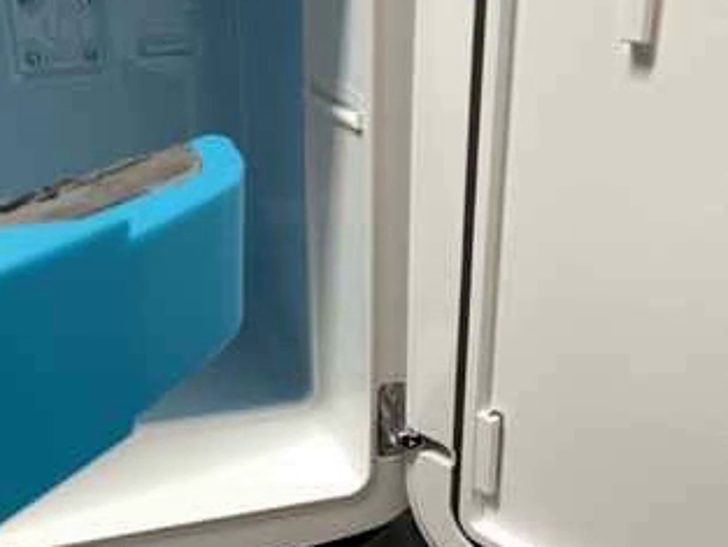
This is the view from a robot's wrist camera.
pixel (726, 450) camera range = 321 millimeters
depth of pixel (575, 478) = 367 millimeters
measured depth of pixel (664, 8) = 300 millimeters
